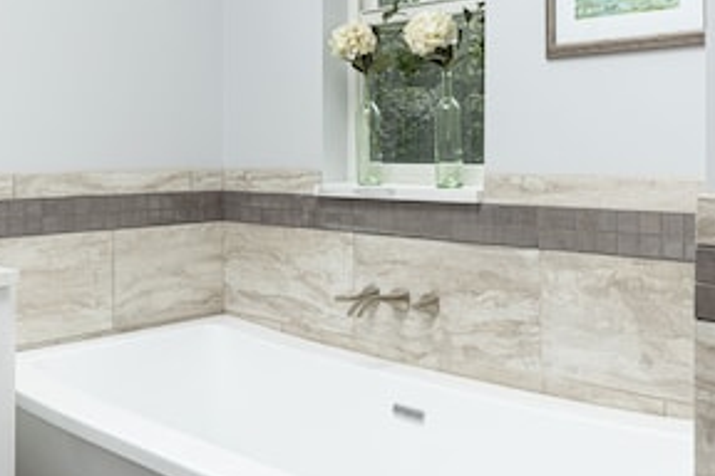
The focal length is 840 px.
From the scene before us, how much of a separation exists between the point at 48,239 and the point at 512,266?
4.52ft

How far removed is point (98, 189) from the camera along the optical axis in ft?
8.72

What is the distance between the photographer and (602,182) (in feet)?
6.85

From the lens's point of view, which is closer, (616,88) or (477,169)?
(616,88)

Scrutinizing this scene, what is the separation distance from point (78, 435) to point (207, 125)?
1.34 meters

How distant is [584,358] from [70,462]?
1.26 m

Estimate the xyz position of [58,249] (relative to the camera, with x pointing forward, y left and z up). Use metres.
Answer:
(2.56, 0.92, -0.03)

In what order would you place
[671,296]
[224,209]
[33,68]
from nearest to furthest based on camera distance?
[671,296]
[33,68]
[224,209]

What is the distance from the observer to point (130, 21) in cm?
270

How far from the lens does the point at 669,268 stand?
1980mm

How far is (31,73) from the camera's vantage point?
2465 millimetres

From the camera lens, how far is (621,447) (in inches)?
75.2

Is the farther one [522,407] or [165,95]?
[165,95]

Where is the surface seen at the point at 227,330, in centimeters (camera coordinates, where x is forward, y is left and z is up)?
(287, 44, -31)

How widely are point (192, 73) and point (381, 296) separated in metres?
1.07

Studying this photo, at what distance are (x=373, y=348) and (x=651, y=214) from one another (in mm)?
973

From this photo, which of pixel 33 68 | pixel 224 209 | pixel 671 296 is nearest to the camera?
pixel 671 296

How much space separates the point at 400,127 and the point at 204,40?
2.64ft

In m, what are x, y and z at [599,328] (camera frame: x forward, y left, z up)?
(2.11, -0.59, -0.22)

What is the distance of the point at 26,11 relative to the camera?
244cm

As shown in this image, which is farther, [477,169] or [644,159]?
[477,169]

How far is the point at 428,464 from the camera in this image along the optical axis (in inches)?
88.9

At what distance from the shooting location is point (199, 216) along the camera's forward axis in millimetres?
2972
